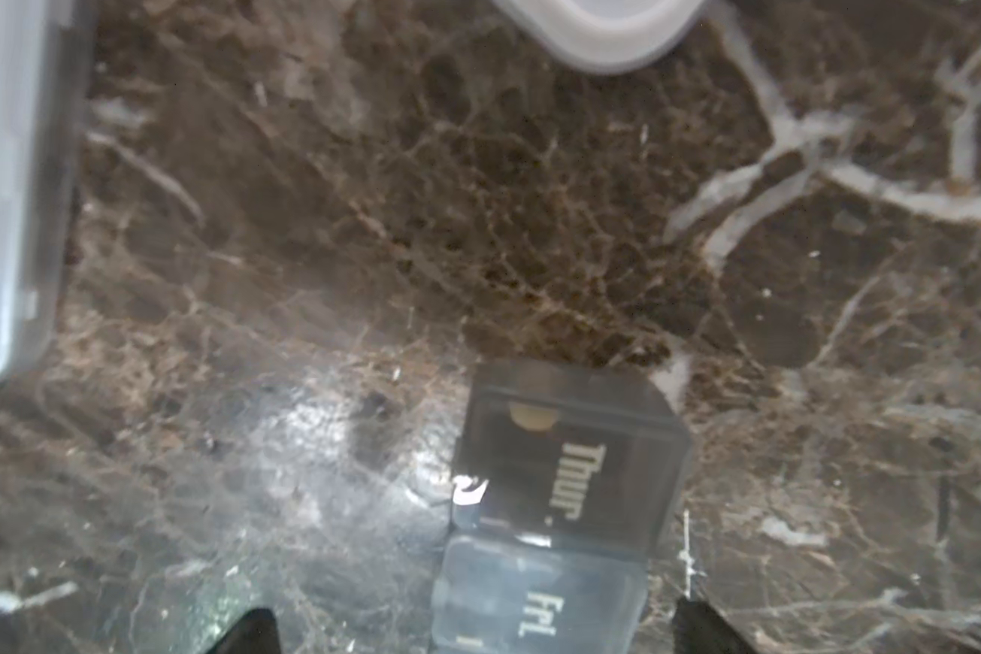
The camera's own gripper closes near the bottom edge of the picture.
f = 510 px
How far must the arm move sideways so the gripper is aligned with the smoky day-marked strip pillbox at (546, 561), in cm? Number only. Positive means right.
1.2
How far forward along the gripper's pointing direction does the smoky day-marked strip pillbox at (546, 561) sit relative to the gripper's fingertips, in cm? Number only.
0.6
